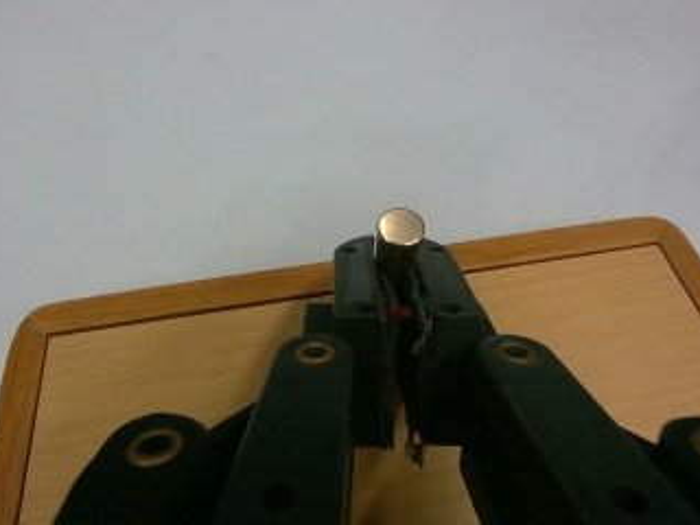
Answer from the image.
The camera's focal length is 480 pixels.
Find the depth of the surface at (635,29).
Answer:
21.3 cm
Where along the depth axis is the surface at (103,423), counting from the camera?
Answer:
11.8 cm
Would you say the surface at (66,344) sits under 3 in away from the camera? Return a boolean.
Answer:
false
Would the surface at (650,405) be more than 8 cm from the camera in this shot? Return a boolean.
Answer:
true
